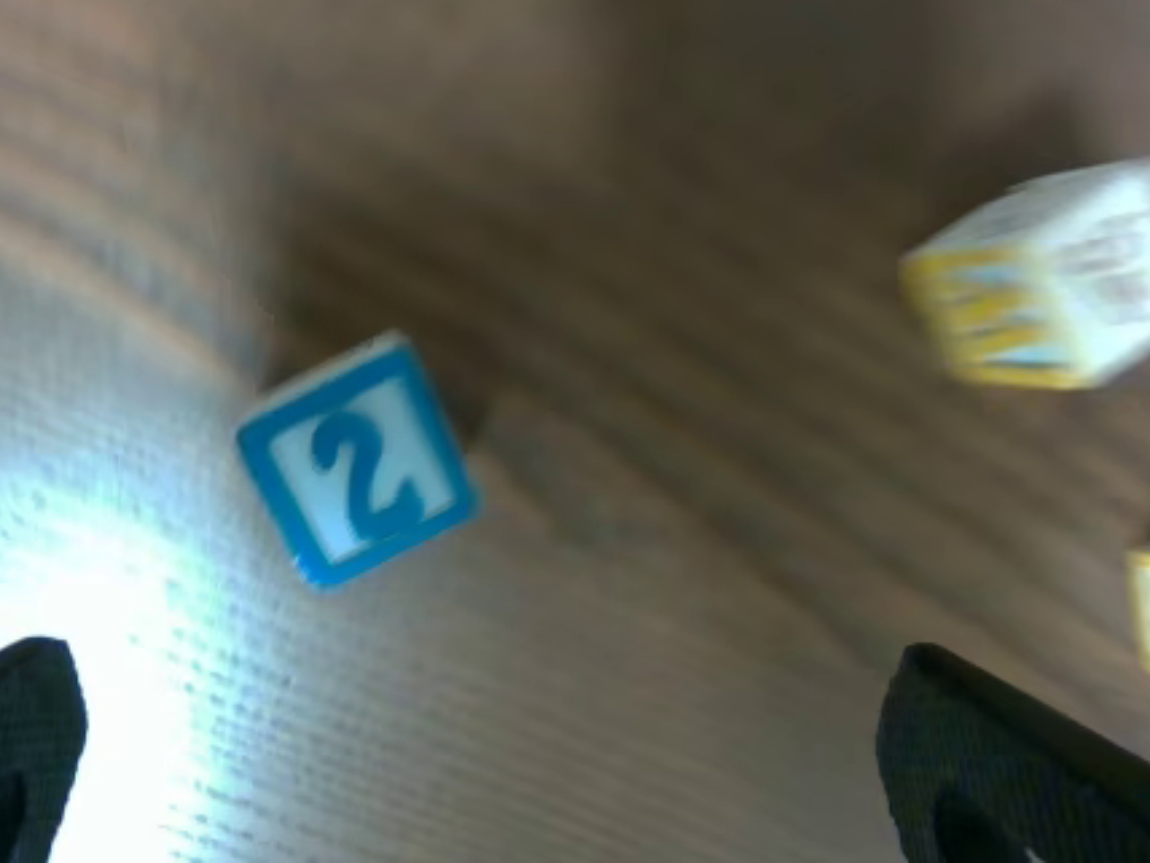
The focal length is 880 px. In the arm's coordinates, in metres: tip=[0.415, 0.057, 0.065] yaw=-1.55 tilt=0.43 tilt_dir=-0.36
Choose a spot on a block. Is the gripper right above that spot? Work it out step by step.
Block: pixel (350, 455)
Going straight down, the gripper lands at: (406, 532)
Error right in the image ≈ -0.012 m
Error up in the image ≈ 0.019 m
Image right, in the arm's axes = (cos(yaw), sin(yaw)) = (cos(-1.55), sin(-1.55)) = (0.021, -1.000)
Image up, in the arm's axes = (-sin(yaw), cos(yaw)) = (1.000, 0.021)
Move = error right × image right + error up × image up = -0.012 × (0.021, -1.000) + 0.019 × (1.000, 0.021) = (0.019, 0.012) m
Goal = tip + move = (0.415, 0.057) + (0.019, 0.012) = (0.434, 0.069) m
Length of the move = √(0.019² + 0.012²) = 0.022 m
Lined up (within 0.02 m)? 0.022 ≥ 0.02, so no
